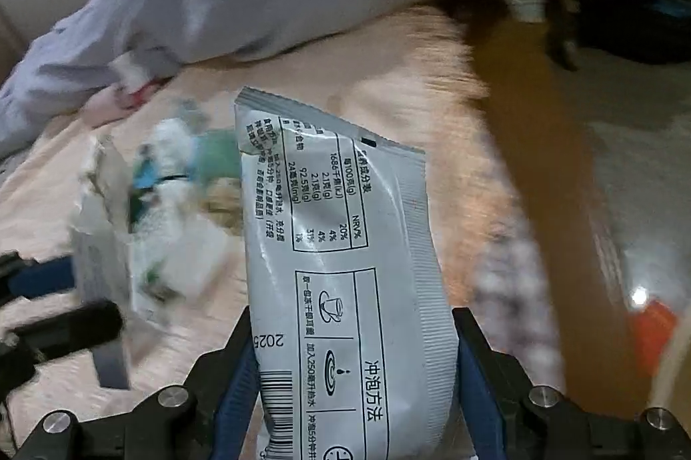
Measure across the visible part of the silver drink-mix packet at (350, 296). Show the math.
True size ~ 5.3 cm
Edge pixels: (249, 301), (444, 293)
Size in pixels = sqrt((444 - 249)**2 + (301 - 293)**2) = 195 px
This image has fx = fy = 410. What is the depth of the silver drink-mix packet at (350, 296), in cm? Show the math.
Distance = focal length * true size / size in pixels = 410 * 5.3 / 195 = 11.1 cm
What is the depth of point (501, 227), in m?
0.202
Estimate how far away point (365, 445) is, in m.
0.091
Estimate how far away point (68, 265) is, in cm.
16.0
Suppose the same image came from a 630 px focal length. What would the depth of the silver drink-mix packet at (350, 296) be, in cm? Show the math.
Distance = focal length * true size / size in pixels = 630 * 5.3 / 195 = 17.1 cm
